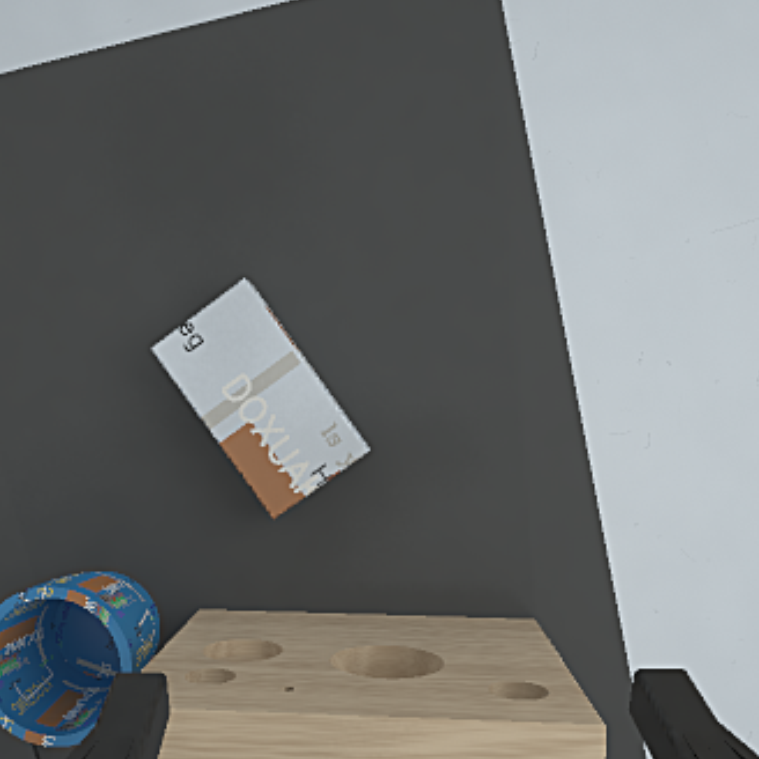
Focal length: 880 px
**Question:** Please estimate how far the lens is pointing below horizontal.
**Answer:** 88 degrees

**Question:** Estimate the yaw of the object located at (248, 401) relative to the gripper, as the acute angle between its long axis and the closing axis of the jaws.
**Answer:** 55 degrees

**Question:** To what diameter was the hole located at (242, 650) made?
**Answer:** 3.2 cm

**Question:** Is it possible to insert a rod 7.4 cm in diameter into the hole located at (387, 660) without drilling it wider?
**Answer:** nope

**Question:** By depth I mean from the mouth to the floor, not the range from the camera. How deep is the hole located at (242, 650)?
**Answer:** 0.7 cm

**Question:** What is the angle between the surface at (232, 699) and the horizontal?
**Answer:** 89 degrees

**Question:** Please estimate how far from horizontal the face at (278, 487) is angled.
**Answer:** 0 degrees

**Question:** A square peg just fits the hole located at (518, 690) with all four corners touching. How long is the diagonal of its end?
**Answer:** 2.0 cm

